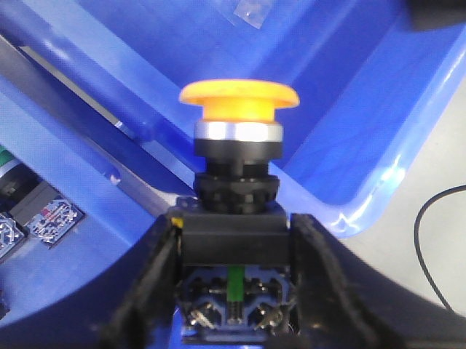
Left/right direction to push the yellow-capped push button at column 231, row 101 to the blue bin at column 374, row 81: right.
the yellow-capped push button is the destination; in depth from the camera, the blue bin at column 374, row 81 goes closer
